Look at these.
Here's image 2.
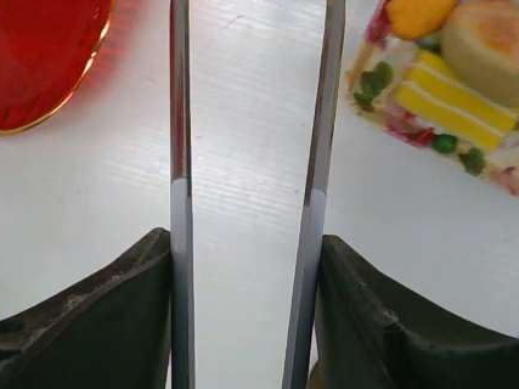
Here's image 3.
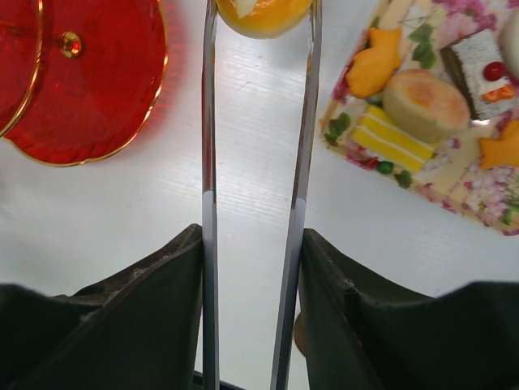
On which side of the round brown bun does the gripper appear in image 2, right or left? Left
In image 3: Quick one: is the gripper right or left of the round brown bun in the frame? Left
